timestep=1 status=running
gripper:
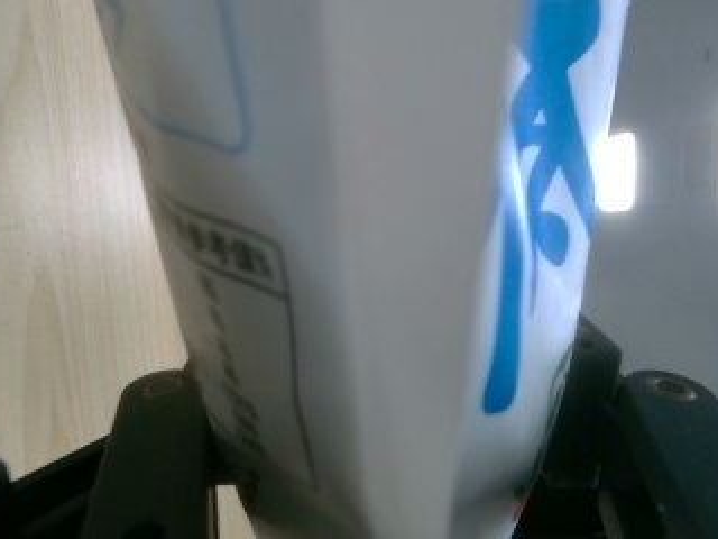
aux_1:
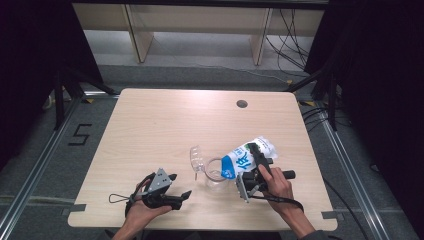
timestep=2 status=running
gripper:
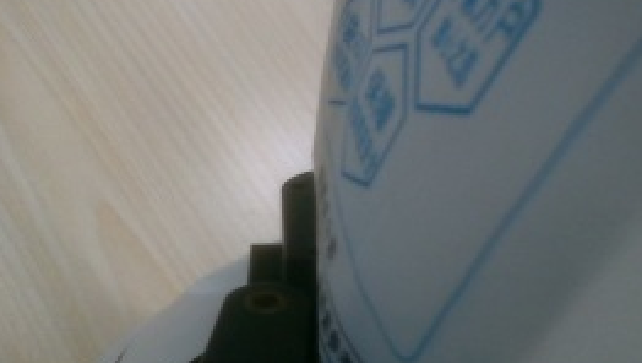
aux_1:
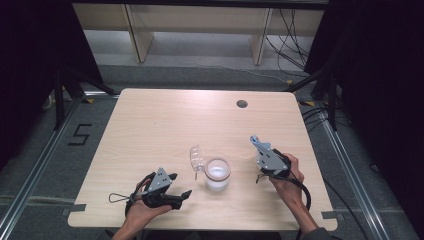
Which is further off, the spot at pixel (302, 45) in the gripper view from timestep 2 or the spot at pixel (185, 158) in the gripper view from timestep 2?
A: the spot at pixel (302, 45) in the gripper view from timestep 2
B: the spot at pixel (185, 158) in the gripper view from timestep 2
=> A
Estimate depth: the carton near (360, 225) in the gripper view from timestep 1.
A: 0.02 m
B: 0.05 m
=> B
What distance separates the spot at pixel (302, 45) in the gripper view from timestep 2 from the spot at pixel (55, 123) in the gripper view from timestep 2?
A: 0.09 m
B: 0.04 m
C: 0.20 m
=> C
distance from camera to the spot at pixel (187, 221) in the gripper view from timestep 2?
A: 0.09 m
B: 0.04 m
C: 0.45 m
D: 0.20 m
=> D
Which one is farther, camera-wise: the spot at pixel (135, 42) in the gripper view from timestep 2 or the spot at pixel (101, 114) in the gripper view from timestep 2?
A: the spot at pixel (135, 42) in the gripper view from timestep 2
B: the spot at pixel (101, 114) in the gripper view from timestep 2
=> A
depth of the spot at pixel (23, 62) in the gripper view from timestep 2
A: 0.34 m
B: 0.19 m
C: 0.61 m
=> B
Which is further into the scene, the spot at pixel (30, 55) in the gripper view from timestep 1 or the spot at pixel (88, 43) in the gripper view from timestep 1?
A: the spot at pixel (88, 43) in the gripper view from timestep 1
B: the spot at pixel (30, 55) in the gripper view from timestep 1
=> A
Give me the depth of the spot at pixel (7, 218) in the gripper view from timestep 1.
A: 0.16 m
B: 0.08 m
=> A
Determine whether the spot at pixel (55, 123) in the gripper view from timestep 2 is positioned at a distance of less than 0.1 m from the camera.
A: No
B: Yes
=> A
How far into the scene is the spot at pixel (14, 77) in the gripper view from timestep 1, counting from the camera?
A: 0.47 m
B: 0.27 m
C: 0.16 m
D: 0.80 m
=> C
